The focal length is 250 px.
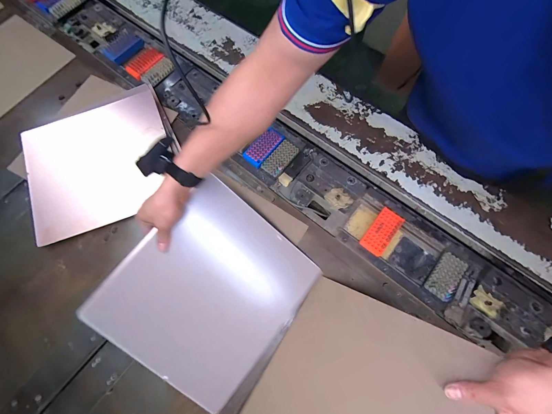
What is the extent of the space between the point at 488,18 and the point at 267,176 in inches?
18.96

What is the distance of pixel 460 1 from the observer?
242mm

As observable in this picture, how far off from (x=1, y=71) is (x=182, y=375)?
109.9cm

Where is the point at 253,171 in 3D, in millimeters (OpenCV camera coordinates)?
(-60, -93, 669)

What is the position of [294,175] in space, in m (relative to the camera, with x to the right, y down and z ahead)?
(0.048, -0.084, 0.676)

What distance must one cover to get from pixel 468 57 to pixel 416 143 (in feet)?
1.169

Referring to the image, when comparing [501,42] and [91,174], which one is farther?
[91,174]

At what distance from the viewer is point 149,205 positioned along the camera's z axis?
17.16 inches

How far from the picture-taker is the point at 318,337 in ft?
1.964

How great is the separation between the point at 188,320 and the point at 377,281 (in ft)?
1.442

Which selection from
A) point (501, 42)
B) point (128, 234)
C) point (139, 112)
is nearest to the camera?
point (501, 42)

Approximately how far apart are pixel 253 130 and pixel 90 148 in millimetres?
545

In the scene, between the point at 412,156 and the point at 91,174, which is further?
the point at 91,174

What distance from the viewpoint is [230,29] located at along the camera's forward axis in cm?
74.6

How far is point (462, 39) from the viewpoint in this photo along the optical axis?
0.274 metres

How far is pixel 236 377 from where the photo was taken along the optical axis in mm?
530

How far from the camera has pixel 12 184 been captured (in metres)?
0.685

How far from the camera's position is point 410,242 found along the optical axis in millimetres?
626

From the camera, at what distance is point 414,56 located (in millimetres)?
1209

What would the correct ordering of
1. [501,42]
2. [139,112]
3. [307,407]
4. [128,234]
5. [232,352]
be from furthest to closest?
[139,112]
[128,234]
[232,352]
[307,407]
[501,42]

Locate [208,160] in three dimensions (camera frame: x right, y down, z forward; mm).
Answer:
(-111, -76, 415)

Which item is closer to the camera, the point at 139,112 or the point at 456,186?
the point at 456,186

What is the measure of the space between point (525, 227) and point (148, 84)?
1.021 meters
